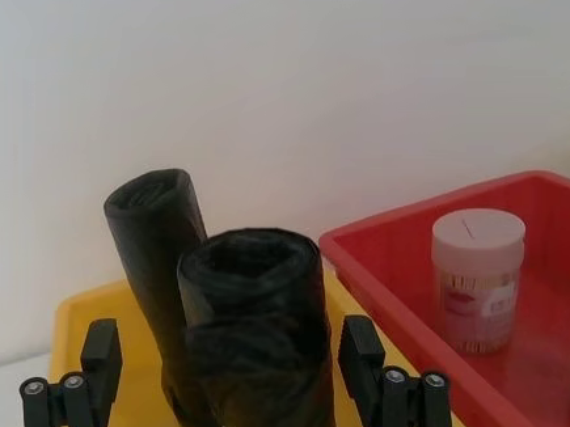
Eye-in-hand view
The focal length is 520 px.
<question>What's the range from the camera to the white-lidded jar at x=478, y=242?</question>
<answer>In this image, the depth of the white-lidded jar at x=478, y=242 is roughly 28.5cm.</answer>
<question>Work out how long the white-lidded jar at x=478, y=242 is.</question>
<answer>Along its longest axis, the white-lidded jar at x=478, y=242 measures 9.0cm.</answer>
